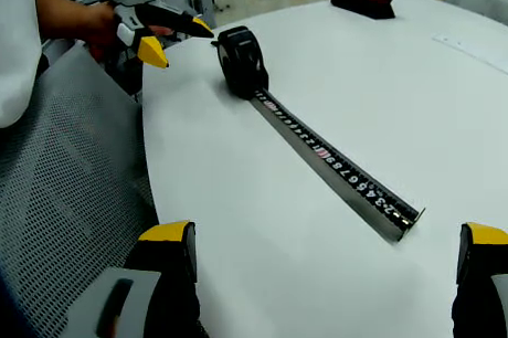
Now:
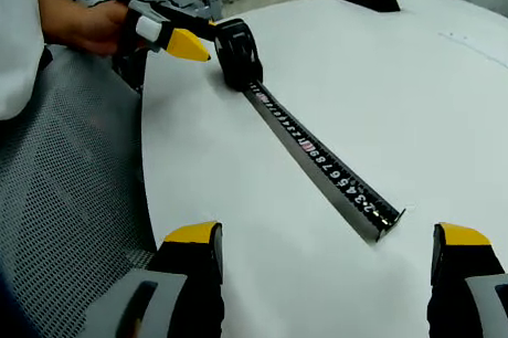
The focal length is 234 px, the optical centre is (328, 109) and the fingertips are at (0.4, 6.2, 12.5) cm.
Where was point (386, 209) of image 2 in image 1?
[406, 210]
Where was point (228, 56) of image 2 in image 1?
[233, 64]
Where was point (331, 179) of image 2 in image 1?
[351, 184]
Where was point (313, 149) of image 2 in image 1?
[328, 156]
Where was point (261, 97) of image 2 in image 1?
[269, 105]
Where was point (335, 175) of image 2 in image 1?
[353, 180]
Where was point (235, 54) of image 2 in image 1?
[242, 62]
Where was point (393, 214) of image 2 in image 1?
[413, 214]
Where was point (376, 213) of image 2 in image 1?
[396, 214]
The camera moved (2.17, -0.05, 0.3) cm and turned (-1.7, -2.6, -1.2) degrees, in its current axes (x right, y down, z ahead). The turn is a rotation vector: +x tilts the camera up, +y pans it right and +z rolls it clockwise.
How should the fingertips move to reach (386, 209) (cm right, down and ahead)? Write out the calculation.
Match in image 1: (406, 210)
Lens distortion: too large to triangulate
Depth ≈ 15.5 cm
Right of the camera ≈ 4.2 cm
Down from the camera ≈ 7.3 cm
Offset = (right, down, depth) - fingertips = (4.2, 7.3, 15.5) - (0.4, 6.2, 12.5) = (3.8, 1.1, 3.0) cm
Between the fingers? no
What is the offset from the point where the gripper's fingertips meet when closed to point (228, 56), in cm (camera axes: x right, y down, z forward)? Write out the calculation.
Match in image 1: (233, 64)
Lens distortion: too large to triangulate
Depth ≈ 27.8 cm
Right of the camera ≈ -12.9 cm
Down from the camera ≈ -6.8 cm
Offset = (right, down, depth) - fingertips = (-12.9, -6.8, 27.8) - (0.4, 6.2, 12.5) = (-13.3, -13.0, 15.3) cm
Between the fingers? no
